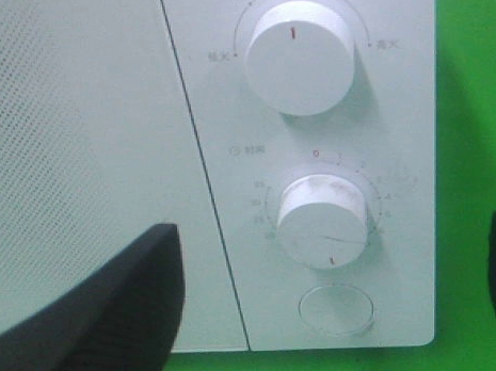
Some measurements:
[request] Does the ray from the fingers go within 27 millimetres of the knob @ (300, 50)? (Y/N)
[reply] N
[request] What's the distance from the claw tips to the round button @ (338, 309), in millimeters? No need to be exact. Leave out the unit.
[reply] 147
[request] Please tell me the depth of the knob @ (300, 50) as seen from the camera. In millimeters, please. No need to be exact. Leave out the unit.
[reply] 172
